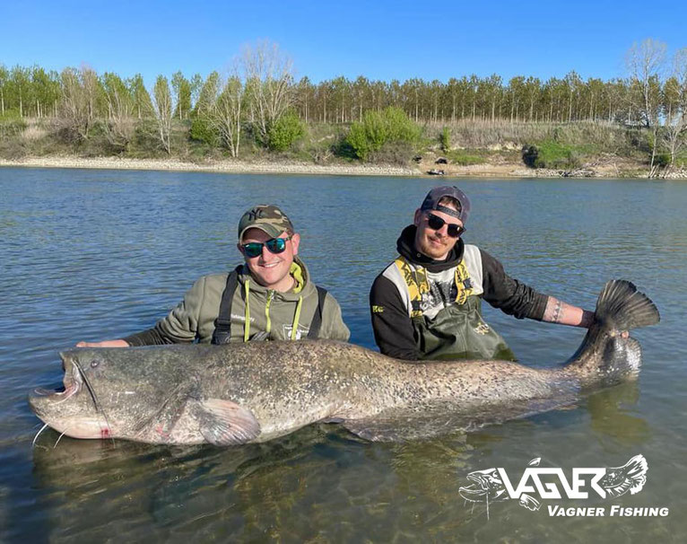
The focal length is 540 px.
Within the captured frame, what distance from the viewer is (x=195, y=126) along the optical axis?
251 feet

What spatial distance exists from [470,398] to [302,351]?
59.5 inches

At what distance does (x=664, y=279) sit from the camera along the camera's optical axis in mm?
11172

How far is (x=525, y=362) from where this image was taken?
6574 millimetres

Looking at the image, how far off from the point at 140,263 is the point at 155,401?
29.6 feet

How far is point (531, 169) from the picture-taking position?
238 ft

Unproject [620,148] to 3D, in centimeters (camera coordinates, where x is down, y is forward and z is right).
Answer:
(-1722, 7494, 3863)

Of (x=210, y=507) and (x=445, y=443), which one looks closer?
(x=210, y=507)

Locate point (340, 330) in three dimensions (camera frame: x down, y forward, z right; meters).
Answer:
(0.54, 4.92, -0.03)

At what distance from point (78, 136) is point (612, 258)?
7884 cm

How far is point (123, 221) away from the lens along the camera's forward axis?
64.5 ft

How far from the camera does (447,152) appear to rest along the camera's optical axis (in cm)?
7694

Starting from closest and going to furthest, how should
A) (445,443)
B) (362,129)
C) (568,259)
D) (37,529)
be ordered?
(37,529) < (445,443) < (568,259) < (362,129)

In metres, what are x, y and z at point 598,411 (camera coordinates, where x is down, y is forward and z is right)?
(1.30, 4.99, 2.37)

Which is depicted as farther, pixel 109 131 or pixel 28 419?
pixel 109 131

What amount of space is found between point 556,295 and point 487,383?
19.7 feet

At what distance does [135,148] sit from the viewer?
74.3 m

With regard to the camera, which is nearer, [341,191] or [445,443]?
[445,443]

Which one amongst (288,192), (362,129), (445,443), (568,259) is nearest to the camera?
(445,443)

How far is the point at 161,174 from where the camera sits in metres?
54.7

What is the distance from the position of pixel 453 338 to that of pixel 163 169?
6625cm

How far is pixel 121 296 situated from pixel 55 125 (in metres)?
80.1

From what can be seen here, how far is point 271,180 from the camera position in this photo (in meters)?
47.7
